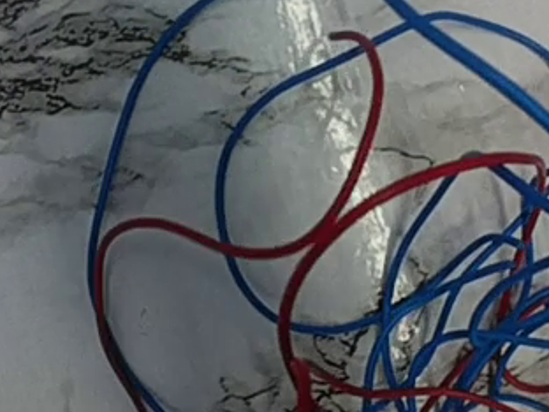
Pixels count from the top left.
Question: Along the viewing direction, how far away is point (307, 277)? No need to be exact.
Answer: 134 mm

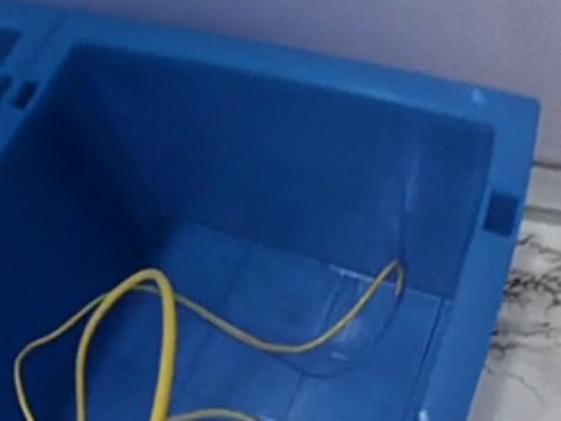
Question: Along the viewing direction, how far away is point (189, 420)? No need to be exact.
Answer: 245 mm

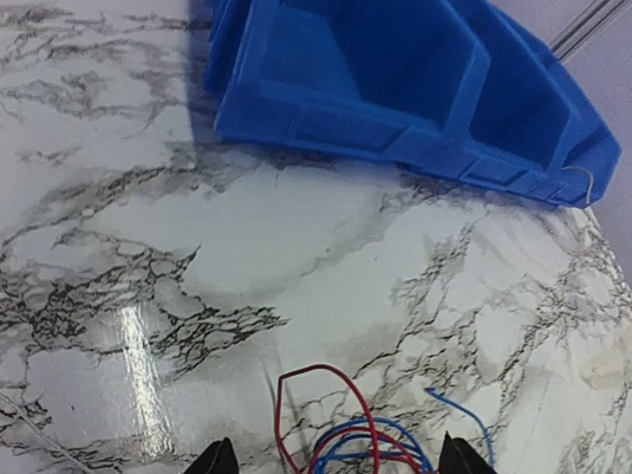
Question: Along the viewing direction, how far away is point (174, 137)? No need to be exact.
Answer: 224 mm

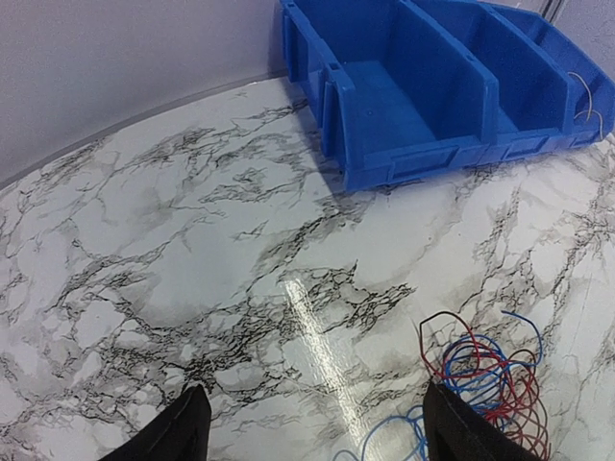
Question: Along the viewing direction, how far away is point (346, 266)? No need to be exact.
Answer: 283 mm

